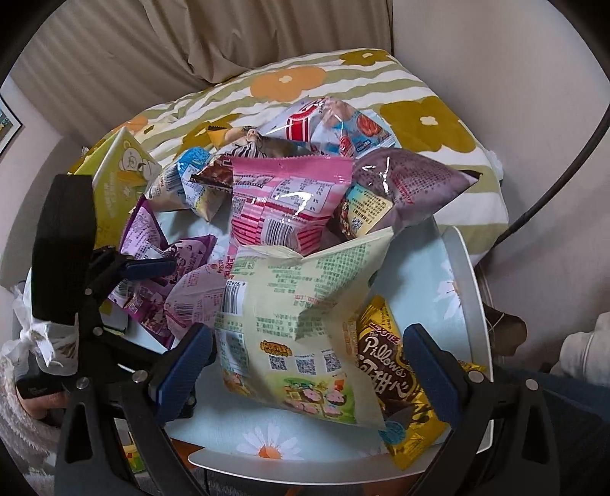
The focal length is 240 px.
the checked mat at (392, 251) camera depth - Can't see any checked mat
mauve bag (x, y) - (412, 186)
